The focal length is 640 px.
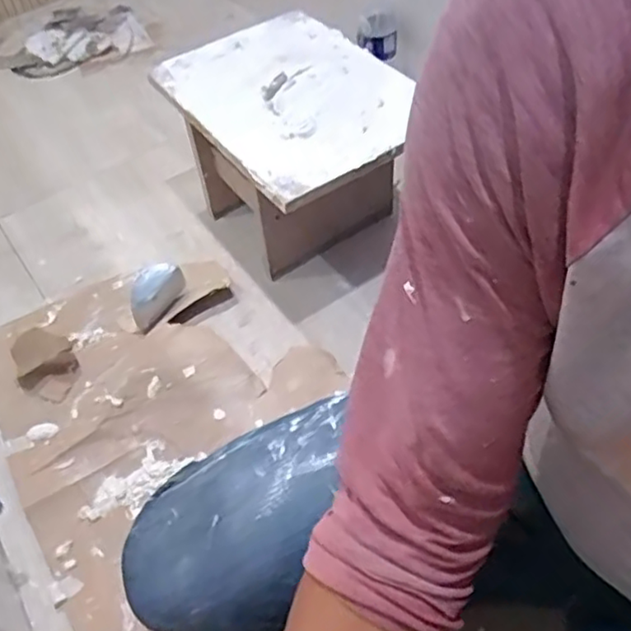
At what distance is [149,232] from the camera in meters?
1.17

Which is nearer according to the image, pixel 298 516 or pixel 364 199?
pixel 298 516

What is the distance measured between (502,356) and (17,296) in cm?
99.6

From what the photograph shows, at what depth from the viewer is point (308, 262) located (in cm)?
107.2

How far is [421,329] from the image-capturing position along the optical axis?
0.32 meters

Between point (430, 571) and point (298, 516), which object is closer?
point (430, 571)

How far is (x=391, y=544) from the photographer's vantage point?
14.72 inches

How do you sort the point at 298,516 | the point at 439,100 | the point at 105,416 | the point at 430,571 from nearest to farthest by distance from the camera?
1. the point at 439,100
2. the point at 430,571
3. the point at 298,516
4. the point at 105,416

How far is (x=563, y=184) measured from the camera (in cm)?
24.3

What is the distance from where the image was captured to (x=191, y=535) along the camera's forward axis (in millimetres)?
536

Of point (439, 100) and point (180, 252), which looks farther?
point (180, 252)

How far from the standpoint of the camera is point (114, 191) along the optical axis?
1.26 metres

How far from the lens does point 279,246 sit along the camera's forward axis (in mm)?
1017

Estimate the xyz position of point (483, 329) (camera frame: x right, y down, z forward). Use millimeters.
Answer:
(77, 7, 295)

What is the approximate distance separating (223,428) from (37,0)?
156.3cm

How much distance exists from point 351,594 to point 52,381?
27.67 inches

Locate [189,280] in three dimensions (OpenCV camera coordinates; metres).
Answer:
(-0.211, -0.059, 1.070)

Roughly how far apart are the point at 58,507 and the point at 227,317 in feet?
1.20

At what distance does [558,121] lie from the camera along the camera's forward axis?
234 millimetres

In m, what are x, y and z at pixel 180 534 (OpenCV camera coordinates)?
(-0.114, 0.186, 0.541)

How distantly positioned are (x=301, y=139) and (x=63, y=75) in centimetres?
101.5

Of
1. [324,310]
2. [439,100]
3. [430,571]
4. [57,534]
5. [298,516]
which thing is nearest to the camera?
[439,100]

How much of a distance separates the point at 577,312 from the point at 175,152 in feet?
3.85
